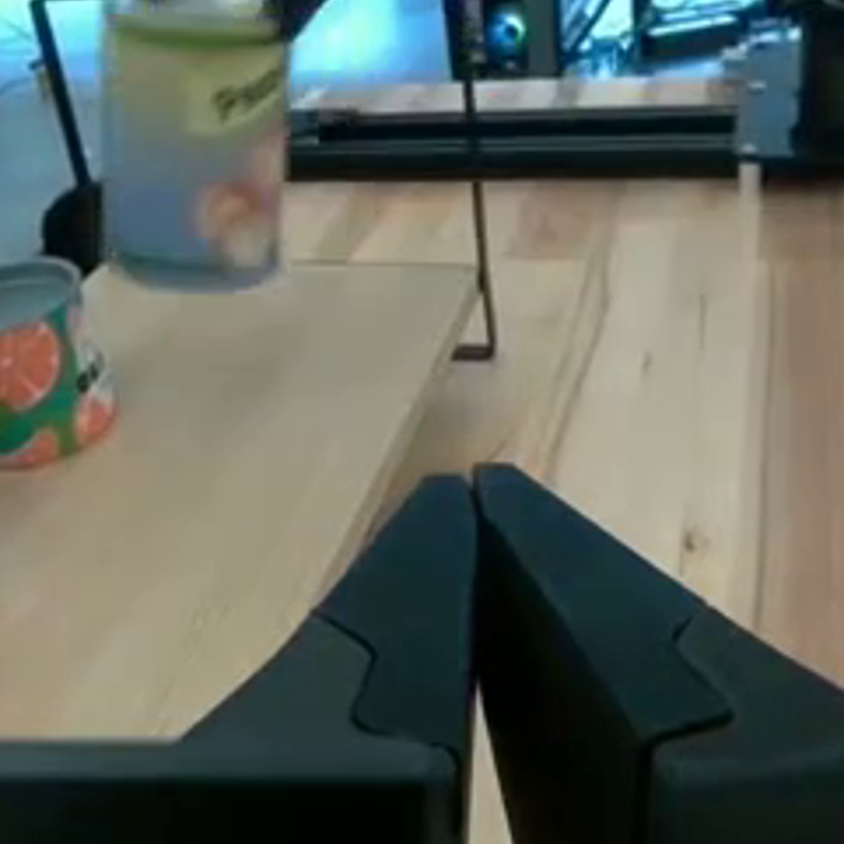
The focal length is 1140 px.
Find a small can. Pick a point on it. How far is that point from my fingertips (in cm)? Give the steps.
Where the fingertips would meet: at (462, 516), depth ≈ 11.0 cm
Small can: at (194, 47), depth ≈ 38.7 cm
Forward = object depth - fingertip depth = 38.7 - 11.0 = 27.7 cm
Right of the fingertips ≈ -6.6 cm
Down from the fingertips ≈ -11.2 cm
Distance = sqrt(forward^2 + right^2 + down^2) = sqrt(27.7^2 + (-6.6)^2 + (-11.2)^2) = 30.6 cm
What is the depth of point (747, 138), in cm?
66.5
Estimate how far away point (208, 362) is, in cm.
48.3
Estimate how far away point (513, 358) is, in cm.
52.9
